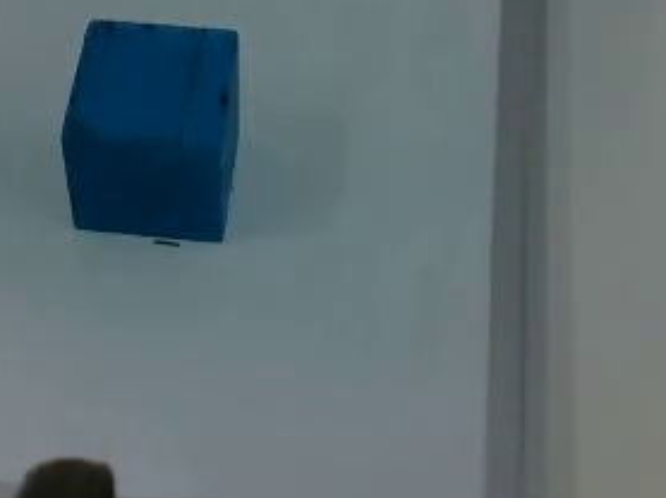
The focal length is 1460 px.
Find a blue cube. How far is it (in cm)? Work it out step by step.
Location: (149, 128)
Edge pixels: (143, 234), (158, 24)
Size in pixels = √((158 - 143)² + (234 - 24)²) = 211 px
Physical size ≈ 6.7 cm
Depth = focal length · physical size / size in pixels = 1460 · 6.7 / 211 = 46.4 cm
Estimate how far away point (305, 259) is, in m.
0.465
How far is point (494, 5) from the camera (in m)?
0.537
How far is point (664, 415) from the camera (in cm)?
42.9
